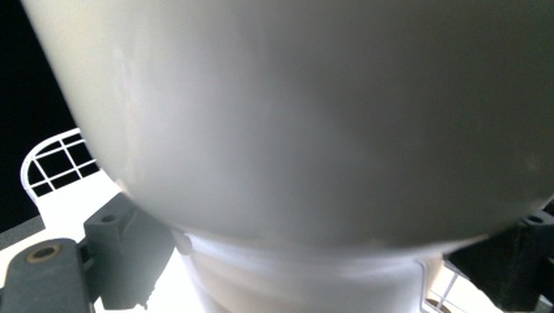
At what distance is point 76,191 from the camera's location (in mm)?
281

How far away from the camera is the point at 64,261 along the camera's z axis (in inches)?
2.36

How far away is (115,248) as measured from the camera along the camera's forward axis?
0.067 meters

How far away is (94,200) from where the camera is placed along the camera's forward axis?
0.267 meters

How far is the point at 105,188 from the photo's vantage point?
0.281 meters

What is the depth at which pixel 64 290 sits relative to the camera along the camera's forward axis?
0.054 meters
